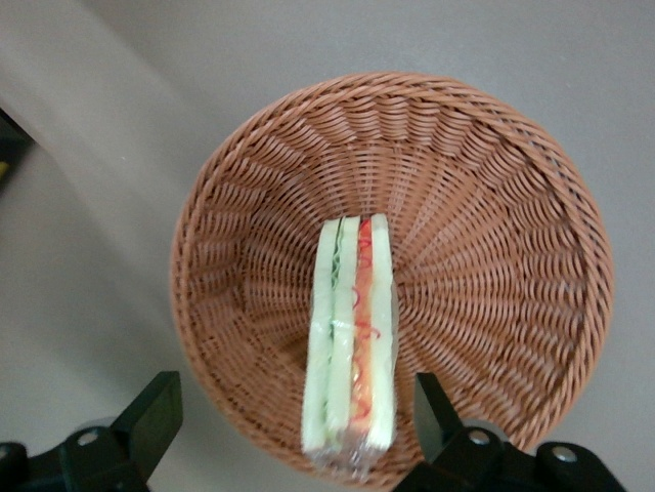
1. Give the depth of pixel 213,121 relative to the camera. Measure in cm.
30.6 cm
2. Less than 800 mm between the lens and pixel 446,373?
Yes
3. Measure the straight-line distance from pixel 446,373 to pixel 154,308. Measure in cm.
25.4 cm
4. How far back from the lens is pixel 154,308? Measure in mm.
347 mm
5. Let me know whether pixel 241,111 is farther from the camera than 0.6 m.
No
